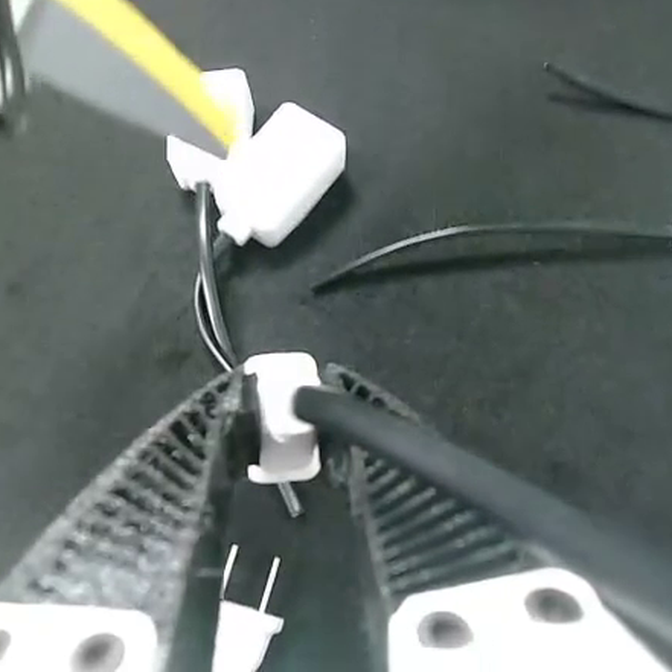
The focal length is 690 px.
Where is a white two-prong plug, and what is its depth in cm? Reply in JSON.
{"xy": [281, 430], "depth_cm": 12.4}
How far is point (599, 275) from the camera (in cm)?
24.0
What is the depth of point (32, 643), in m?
0.071
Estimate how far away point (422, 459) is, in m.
0.097
